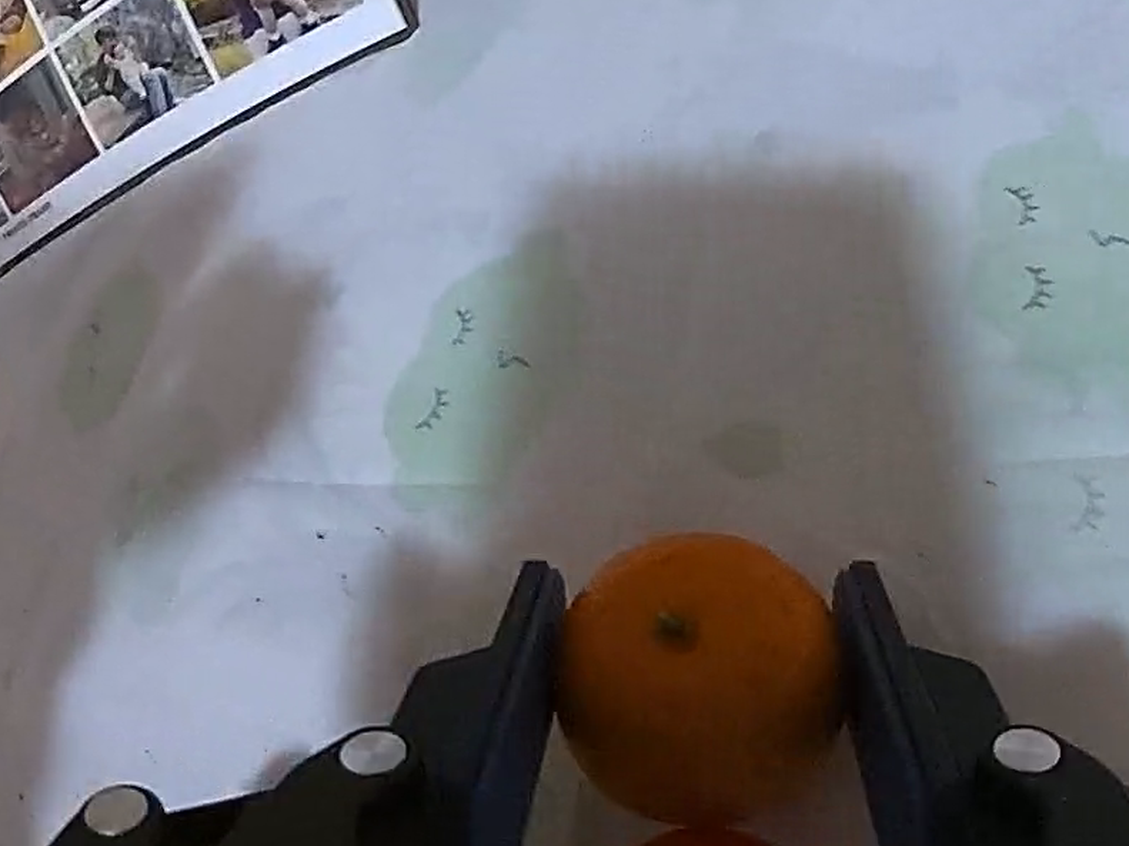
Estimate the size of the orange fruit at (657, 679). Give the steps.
Actual size ~ 3.5 cm
Endpoints: (557, 679), (838, 679)
Size in pixels = 838 - 557 = 281 px
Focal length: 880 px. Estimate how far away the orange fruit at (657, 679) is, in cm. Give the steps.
Depth = focal length * actual size / size in pixels = 880 * 3.5 / 281 = 11.0 cm
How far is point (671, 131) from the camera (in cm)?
21.4
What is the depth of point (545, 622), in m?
0.107
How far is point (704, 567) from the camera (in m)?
0.108
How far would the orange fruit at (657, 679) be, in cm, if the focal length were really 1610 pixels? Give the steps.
Depth = focal length * actual size / size in pixels = 1610 * 3.5 / 281 = 20.1 cm
